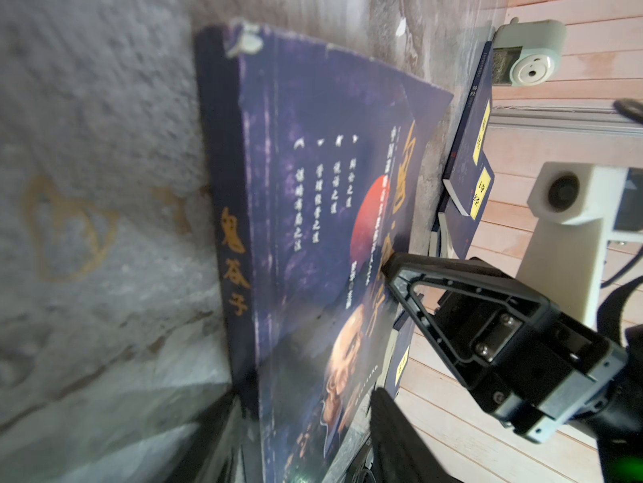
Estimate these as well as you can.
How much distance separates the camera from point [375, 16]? Roughly 10.8 cm.
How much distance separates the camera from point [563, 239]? Roughly 15.7 cm.
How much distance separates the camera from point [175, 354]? Roughly 6.6 cm.
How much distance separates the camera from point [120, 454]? Roughly 5.9 cm.
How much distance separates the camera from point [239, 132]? Roughly 5.3 cm.
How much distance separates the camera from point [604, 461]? Roughly 18.3 cm.
